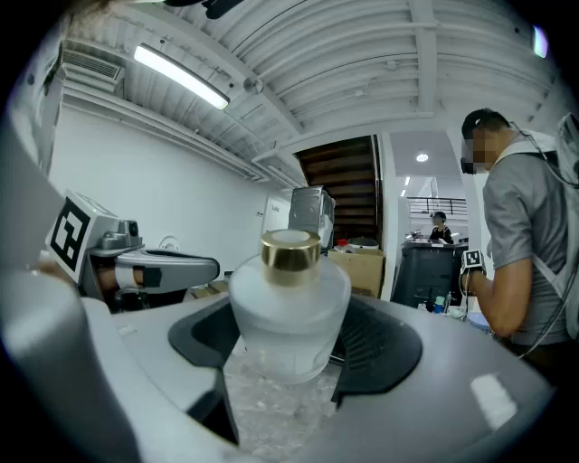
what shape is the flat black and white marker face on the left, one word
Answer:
Square
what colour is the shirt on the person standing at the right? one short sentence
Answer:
The shirt is grey.
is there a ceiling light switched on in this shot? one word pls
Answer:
Yes
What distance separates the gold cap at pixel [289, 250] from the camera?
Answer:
Roughly 6 centimeters.
